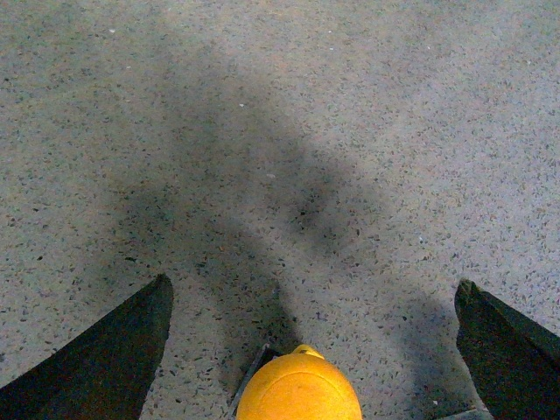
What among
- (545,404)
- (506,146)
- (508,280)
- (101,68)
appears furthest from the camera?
(506,146)

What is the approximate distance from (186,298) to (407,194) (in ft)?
0.472

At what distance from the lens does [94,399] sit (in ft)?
0.220

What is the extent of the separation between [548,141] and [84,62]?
0.331 meters

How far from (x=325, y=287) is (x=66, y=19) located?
9.80 inches

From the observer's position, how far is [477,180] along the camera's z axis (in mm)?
230

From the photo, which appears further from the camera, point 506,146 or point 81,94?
point 506,146

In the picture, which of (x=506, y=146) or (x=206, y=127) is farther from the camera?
(x=506, y=146)

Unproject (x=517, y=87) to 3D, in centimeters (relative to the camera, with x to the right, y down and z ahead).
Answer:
(19.1, -10.3, 27.8)

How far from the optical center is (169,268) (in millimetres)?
180

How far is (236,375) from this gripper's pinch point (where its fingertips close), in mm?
87

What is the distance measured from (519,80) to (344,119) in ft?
0.541

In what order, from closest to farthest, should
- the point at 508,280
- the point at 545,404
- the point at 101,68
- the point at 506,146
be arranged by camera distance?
the point at 545,404 < the point at 508,280 < the point at 101,68 < the point at 506,146

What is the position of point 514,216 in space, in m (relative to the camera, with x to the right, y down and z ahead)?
(0.150, 0.001, 0.222)

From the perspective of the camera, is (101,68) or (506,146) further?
(506,146)

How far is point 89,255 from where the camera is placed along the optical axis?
0.177 metres

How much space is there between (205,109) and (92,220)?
9.6cm

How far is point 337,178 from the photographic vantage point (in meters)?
0.215

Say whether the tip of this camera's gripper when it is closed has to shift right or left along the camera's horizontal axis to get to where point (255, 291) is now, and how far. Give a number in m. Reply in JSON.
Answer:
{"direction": "left", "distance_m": 0.022}

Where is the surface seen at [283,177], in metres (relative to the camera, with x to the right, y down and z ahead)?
(0.002, -0.023, 0.210)

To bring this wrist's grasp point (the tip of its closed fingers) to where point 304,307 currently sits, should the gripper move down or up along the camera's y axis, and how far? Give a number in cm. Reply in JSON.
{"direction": "down", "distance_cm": 2.6}

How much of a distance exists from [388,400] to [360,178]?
0.122m

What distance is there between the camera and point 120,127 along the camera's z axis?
0.210 metres

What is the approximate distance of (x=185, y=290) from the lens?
0.177 meters

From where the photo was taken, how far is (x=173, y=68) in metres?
0.234

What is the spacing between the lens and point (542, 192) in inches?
9.23

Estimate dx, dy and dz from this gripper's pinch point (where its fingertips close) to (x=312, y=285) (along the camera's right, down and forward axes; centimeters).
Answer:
(0.9, 1.6, 8.3)
